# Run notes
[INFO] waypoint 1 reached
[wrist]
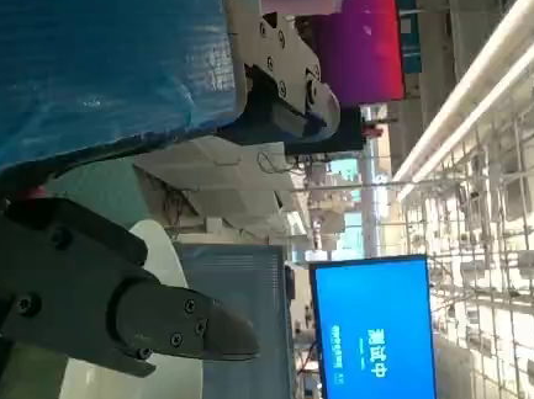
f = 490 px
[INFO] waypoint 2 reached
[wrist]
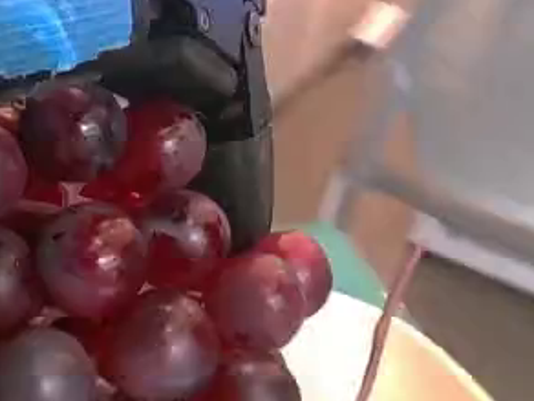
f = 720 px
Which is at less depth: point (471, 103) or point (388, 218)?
Point (471, 103) is closer.

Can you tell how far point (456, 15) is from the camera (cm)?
99.2 cm or so.

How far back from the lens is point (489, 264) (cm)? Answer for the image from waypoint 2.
It's roughly 172.9 cm from the lens.

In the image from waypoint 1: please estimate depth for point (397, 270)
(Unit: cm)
It's 144.3 cm away.

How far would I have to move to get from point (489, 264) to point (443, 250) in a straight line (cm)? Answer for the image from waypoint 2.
I get 10.1 cm.

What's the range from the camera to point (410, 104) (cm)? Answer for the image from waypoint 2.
Maybe 108.9 cm.

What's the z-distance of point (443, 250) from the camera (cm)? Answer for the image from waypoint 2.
About 175.8 cm.

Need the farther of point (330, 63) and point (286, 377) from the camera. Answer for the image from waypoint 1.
point (330, 63)

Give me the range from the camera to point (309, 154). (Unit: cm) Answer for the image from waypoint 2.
Around 206.1 cm.

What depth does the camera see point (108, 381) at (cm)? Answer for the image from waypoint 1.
38.5 cm, roughly.

